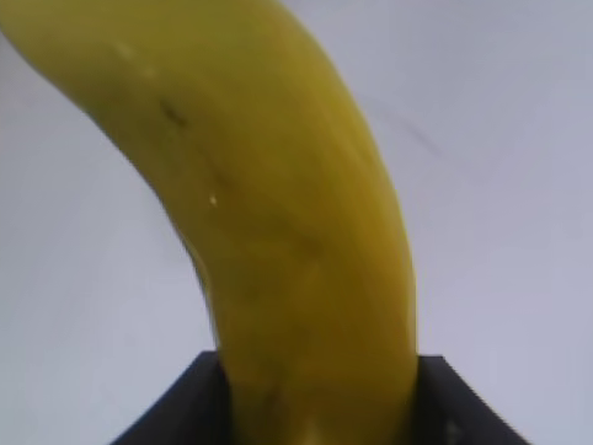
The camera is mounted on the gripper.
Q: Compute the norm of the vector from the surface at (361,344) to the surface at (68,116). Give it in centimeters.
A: Approximately 24.1 cm
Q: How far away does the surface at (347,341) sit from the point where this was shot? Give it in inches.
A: Approximately 4.0 in
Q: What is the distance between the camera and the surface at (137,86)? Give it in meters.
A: Approximately 0.094 m
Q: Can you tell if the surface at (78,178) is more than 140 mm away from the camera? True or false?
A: True
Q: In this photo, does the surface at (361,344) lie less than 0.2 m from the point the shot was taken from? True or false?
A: True
